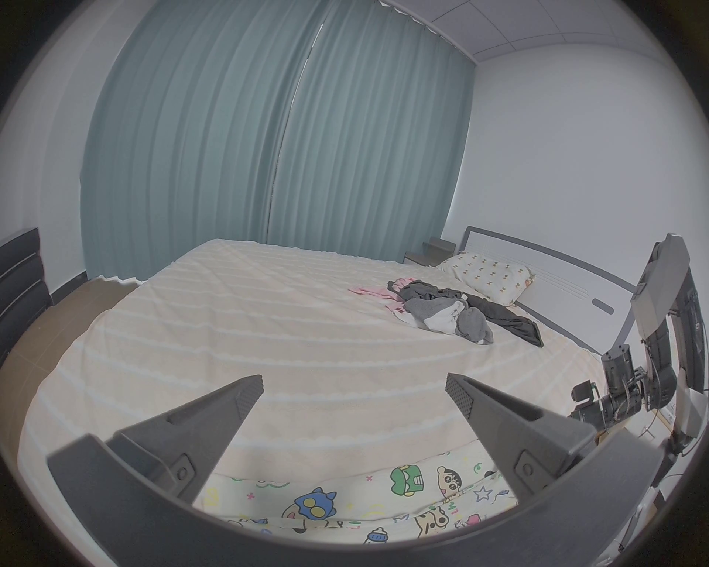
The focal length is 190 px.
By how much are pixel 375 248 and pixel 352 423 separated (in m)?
1.54

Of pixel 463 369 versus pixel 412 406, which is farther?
pixel 463 369

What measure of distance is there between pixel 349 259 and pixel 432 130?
1473 millimetres

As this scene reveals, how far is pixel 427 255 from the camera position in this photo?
6.399 feet

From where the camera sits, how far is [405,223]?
168.0 centimetres

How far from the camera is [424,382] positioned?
35.9 cm

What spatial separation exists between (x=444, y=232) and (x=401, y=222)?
57.5cm

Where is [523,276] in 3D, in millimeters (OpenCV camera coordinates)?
(1143, -51, 1018)

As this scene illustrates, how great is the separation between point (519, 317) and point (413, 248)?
135.6 centimetres

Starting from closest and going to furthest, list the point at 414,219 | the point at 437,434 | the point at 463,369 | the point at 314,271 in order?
the point at 437,434
the point at 463,369
the point at 314,271
the point at 414,219

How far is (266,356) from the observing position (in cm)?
33.5

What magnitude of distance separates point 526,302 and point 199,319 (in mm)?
1708

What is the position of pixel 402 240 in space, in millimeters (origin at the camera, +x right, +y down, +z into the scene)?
(476, -422, 1790)

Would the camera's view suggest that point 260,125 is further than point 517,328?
Yes

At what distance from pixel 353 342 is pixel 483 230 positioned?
1.62m

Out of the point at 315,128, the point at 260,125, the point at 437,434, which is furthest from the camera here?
the point at 315,128

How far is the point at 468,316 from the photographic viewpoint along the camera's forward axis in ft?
1.87

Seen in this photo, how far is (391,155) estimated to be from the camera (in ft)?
4.59

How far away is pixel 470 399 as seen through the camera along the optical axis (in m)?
0.07

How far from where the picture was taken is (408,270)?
1.27 meters

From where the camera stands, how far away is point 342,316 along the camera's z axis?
1.761 ft

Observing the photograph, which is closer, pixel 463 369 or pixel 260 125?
pixel 463 369

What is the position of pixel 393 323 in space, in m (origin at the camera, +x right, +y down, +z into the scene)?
(0.117, 0.117, 0.548)
